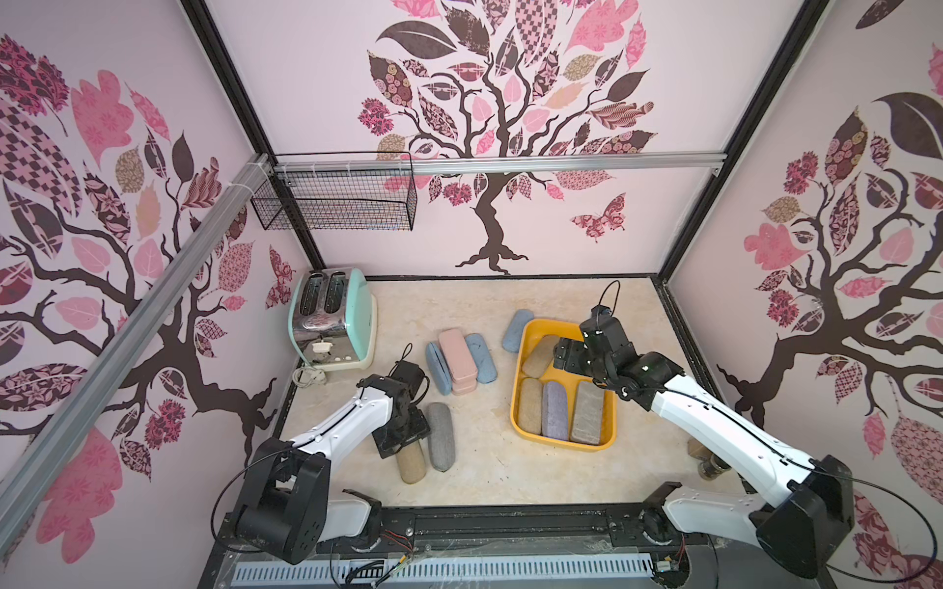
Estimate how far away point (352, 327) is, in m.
0.90
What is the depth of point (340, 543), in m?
0.73
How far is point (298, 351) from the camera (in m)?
0.92
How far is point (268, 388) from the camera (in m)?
0.95
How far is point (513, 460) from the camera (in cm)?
85.7
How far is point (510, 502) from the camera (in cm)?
79.0
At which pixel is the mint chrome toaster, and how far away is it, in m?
(332, 313), 0.896 m
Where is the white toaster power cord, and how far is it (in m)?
(303, 377), 0.990 m
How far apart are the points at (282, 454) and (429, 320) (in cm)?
69.4
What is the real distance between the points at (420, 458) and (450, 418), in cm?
12.0
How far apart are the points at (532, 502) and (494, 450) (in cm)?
14.1
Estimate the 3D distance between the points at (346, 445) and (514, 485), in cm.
45.8
